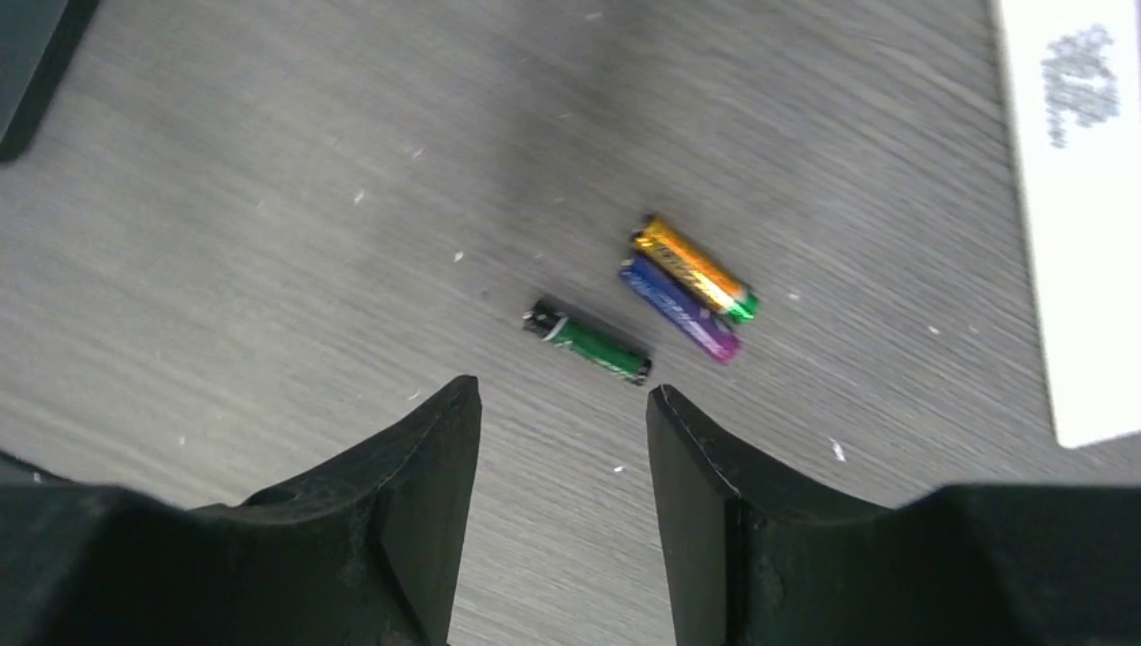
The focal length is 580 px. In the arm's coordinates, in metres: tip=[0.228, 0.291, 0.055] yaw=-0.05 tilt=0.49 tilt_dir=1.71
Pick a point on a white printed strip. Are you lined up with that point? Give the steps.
White printed strip: pixel (1067, 39)
Spot straight below the gripper: (575, 335)
Gap right in the picture ≈ 0.121 m
Gap up in the picture ≈ 0.084 m
Picture right, in the arm's axes = (cos(yaw), sin(yaw)) = (cos(-0.05), sin(-0.05)) = (0.999, -0.050)
Picture up, in the arm's axes = (-sin(yaw), cos(yaw)) = (0.050, 0.999)
Move = gap right * picture right + gap up * picture up = 0.121 * (0.999, -0.050) + 0.084 * (0.050, 0.999) = (0.125, 0.078) m
Target = tip + move = (0.228, 0.291) + (0.125, 0.078) = (0.353, 0.369) m
Distance to move = sqrt(0.125^2 + 0.078^2) = 0.147 m
Lined up (within 0.02 m)? 0.147 >= 0.02, so no
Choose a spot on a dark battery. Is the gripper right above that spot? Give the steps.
Dark battery: pixel (548, 322)
Spot straight below the gripper: (575, 335)
Gap right in the picture ≈ -0.009 m
Gap up in the picture ≈ 0.005 m
Picture right, in the arm's axes = (cos(yaw), sin(yaw)) = (cos(-0.05), sin(-0.05)) = (0.999, -0.050)
Picture up, in the arm's axes = (-sin(yaw), cos(yaw)) = (0.050, 0.999)
Move = gap right * picture right + gap up * picture up = -0.009 * (0.999, -0.050) + 0.005 * (0.050, 0.999) = (-0.009, 0.005) m
Target = tip + move = (0.228, 0.291) + (-0.009, 0.005) = (0.219, 0.296) m
Distance to move = sqrt((-0.009)^2 + 0.005^2) = 0.010 m
Lined up (within 0.02 m)? 0.010 < 0.02, so yes
